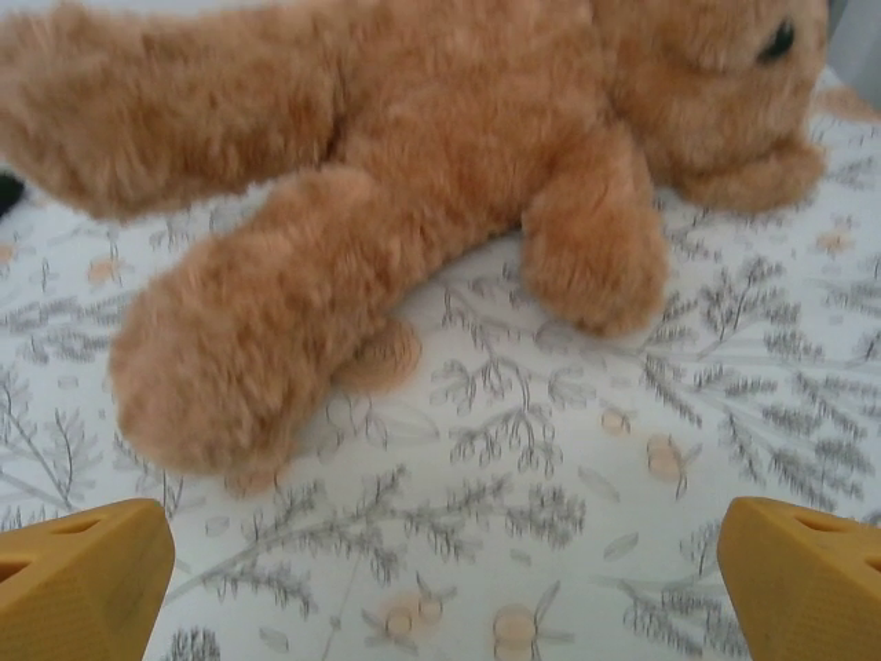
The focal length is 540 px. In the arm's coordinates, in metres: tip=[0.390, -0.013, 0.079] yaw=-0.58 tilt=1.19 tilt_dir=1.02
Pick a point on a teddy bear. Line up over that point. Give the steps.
Teddy bear: pixel (415, 130)
Going straight down, the gripper lands at: (464, 623)
Offset right in the image ≈ -0.009 m
Offset up in the image ≈ 0.138 m
Image right, in the arm's axes = (cos(yaw), sin(yaw)) = (cos(-0.58), sin(-0.58)) = (0.836, -0.548)
Image up, in the arm's axes = (-sin(yaw), cos(yaw)) = (0.548, 0.836)
Move = offset right × image right + offset up × image up = -0.009 × (0.836, -0.548) + 0.138 × (0.548, 0.836) = (0.068, 0.120) m
Goal = tip + move = (0.390, -0.013) + (0.068, 0.120) = (0.458, 0.107) m
Length of the move = √(0.068² + 0.120²) = 0.138 m
Lined up already (within 0.02 m)? 0.138 ≥ 0.02, so no
